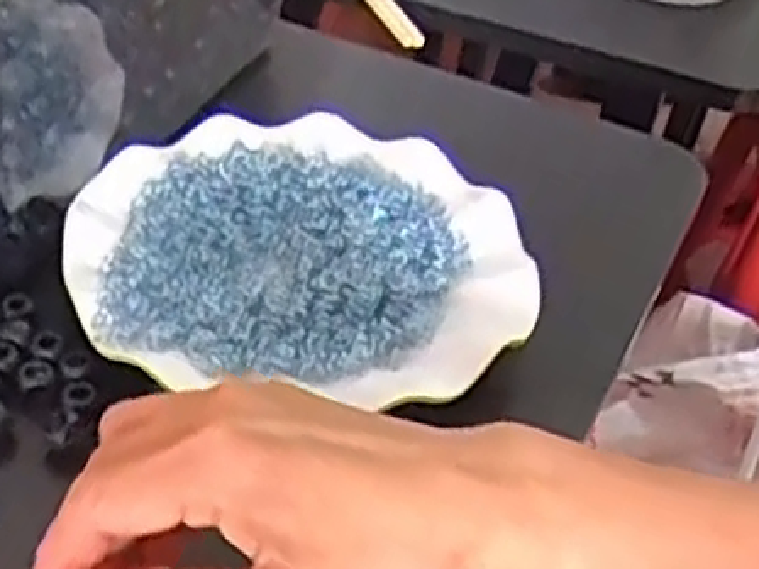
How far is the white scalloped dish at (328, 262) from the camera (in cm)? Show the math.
Edge pixels: (63, 234), (540, 281)
Actual size ≈ 19.8 cm
Apparent size = √((540 - 63)² + (281 - 234)²) = 479 px
Focal length ≈ 1160 px
Depth = focal length · actual size / apparent size = 1160 · 19.8 / 479 = 47.9 cm
